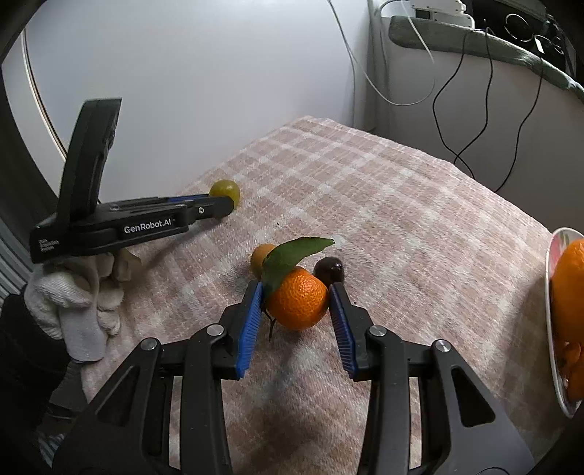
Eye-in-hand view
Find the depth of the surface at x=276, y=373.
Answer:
115 millimeters
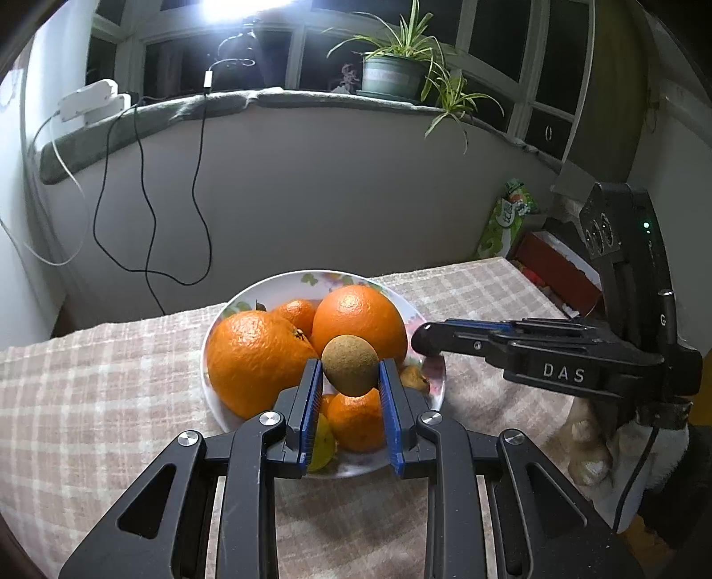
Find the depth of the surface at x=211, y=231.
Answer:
464 millimeters
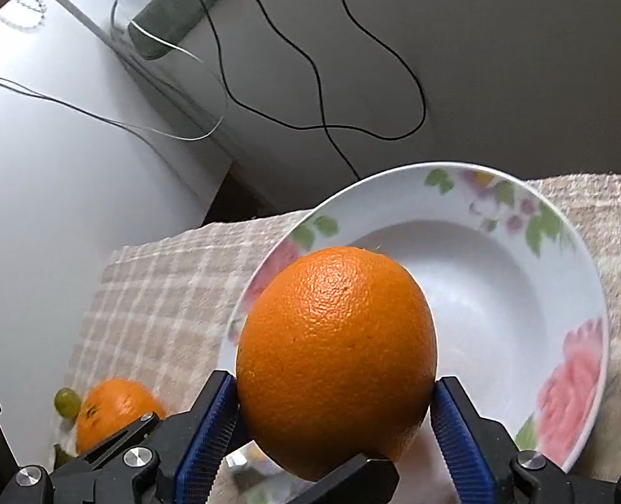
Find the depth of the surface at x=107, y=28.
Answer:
505 millimeters
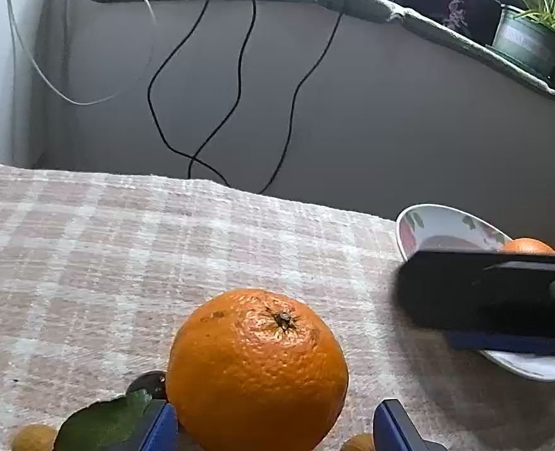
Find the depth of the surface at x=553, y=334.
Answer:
63 millimeters
